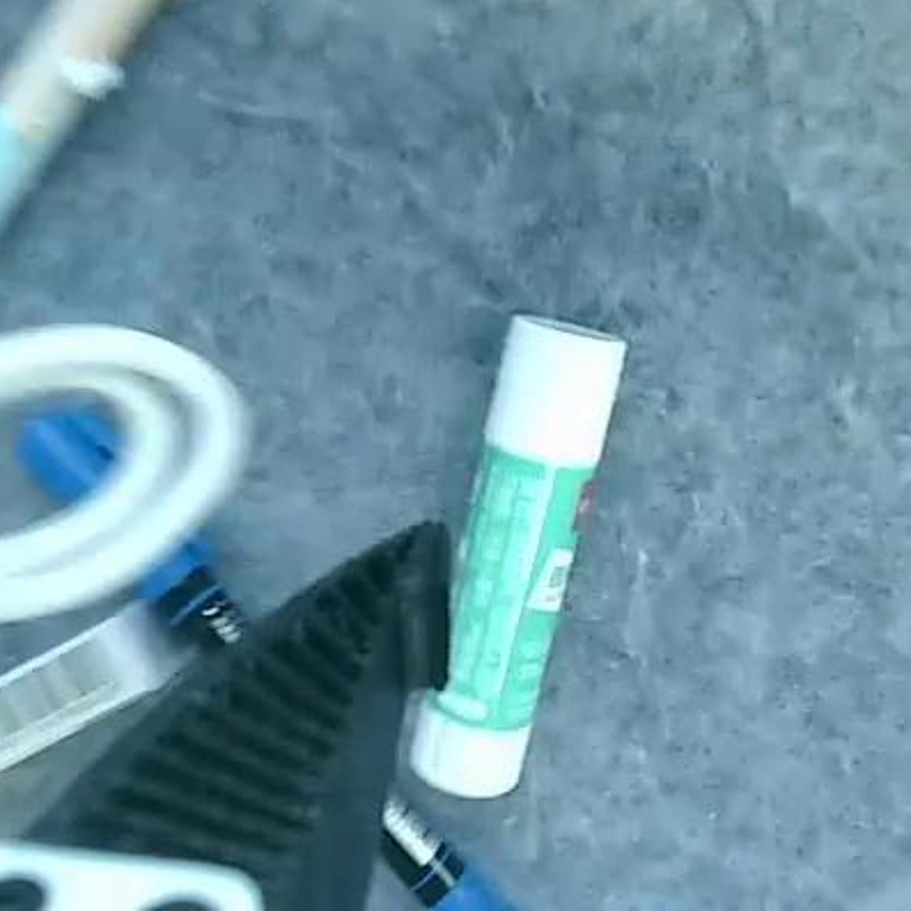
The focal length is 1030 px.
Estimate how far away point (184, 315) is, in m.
0.196
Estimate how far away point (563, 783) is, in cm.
19.2
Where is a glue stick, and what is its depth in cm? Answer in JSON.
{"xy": [524, 554], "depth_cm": 17.2}
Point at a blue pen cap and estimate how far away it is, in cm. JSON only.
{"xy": [76, 455], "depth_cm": 19.6}
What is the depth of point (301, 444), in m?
0.195
